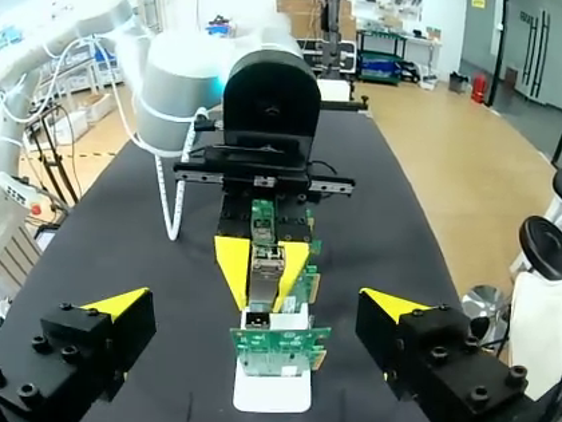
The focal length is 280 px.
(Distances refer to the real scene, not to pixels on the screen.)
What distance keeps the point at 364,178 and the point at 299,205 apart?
375 millimetres

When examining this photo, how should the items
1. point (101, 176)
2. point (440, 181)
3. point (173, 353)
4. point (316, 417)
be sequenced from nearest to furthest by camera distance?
point (316, 417) → point (173, 353) → point (101, 176) → point (440, 181)

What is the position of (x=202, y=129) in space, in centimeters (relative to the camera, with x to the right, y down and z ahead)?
(-7.2, -7.5, 24.5)

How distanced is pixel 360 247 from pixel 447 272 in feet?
0.472

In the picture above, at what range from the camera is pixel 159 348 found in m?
0.283

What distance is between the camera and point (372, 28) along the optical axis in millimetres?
3159

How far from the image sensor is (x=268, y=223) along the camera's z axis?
0.633 feet

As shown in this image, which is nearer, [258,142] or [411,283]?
[258,142]

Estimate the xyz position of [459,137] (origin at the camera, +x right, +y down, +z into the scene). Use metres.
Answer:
(1.779, -0.696, 2.325)

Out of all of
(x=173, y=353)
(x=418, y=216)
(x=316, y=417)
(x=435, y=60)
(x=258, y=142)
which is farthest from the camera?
(x=435, y=60)

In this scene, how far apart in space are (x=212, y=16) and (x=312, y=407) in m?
3.975

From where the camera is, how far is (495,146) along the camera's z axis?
2229mm

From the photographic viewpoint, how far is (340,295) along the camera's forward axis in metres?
0.350

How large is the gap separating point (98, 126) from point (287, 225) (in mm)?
3357

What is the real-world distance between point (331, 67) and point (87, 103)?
9.748ft

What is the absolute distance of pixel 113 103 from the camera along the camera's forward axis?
3.091 m

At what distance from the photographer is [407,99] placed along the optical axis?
2999mm

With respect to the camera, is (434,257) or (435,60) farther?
(435,60)

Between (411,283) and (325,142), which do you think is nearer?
(411,283)

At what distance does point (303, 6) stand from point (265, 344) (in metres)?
3.584

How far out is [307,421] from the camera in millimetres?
228

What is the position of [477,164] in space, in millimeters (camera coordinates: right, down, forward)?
(1695, -373, 1984)

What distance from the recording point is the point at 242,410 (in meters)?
0.233
